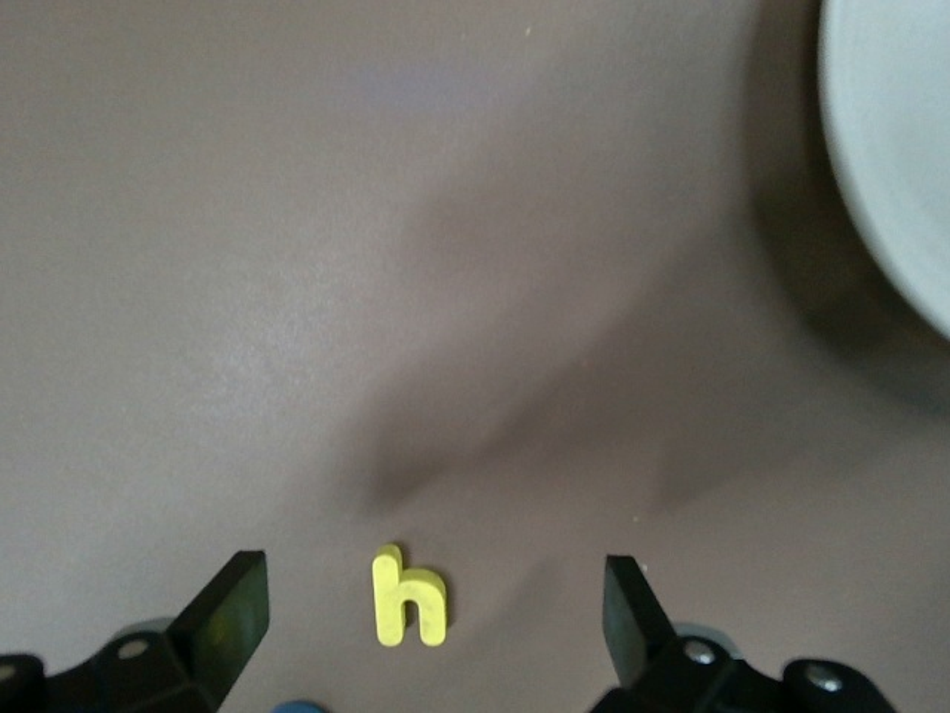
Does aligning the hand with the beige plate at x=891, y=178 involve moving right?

yes

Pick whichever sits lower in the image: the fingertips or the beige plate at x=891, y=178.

In the image, the fingertips appear lower than the beige plate at x=891, y=178.

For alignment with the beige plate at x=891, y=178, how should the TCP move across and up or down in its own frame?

Move the gripper 12.6 cm right and 11.0 cm up.

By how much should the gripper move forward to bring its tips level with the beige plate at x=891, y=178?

About 0.6 cm, forward only.

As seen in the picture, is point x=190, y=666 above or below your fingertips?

Point x=190, y=666 appears below the fingertips in the picture.

